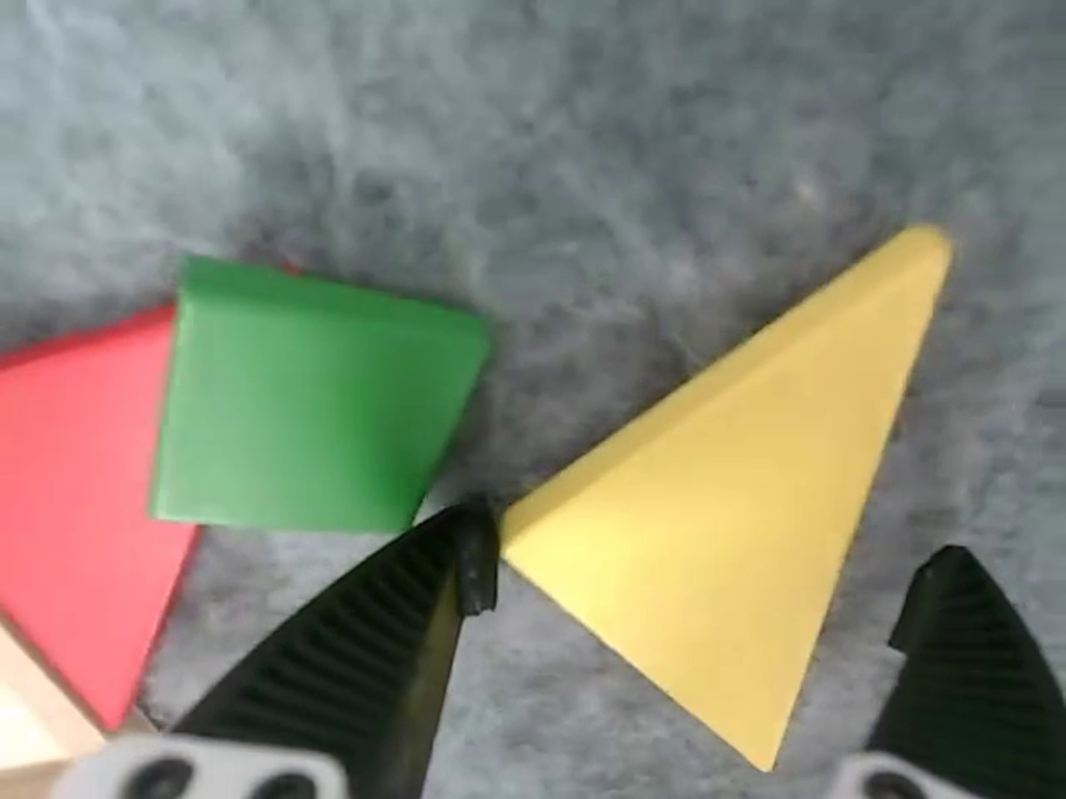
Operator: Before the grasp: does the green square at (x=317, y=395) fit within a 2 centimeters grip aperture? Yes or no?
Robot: No
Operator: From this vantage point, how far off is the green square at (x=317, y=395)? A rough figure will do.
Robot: About 9 centimeters
